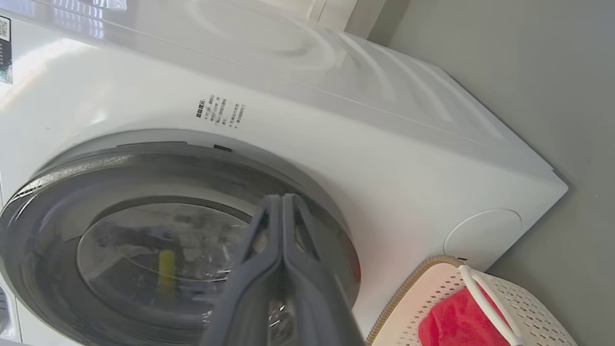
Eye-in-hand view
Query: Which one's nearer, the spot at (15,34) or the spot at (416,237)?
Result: The spot at (15,34).
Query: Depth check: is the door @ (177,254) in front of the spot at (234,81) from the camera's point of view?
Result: No.
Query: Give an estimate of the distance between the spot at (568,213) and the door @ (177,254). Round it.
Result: Around 20 inches.
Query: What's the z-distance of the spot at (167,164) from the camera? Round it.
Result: Around 13 inches.
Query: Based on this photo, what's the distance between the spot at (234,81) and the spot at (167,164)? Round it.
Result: Around 4 inches.
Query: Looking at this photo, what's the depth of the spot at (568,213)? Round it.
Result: Around 19 inches.
